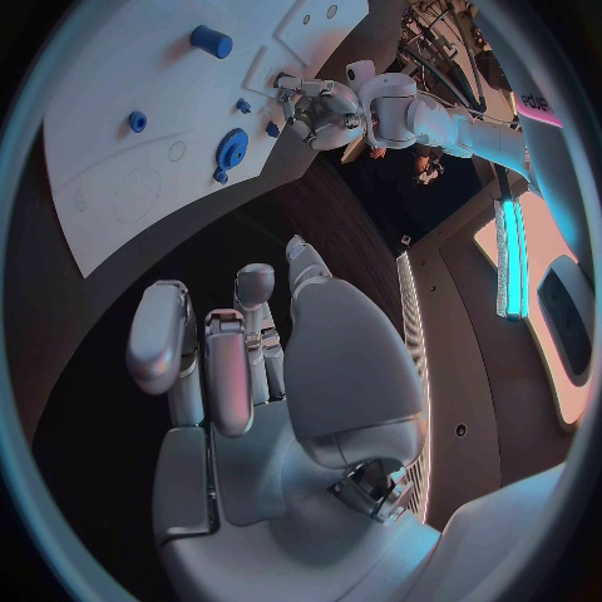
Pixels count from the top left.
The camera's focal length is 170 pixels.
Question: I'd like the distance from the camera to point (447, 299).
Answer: 4.6 ft

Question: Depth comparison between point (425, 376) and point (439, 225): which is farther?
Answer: point (439, 225)

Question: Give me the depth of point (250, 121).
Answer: 0.7 ft

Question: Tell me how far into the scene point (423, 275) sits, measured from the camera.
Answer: 6.2 ft

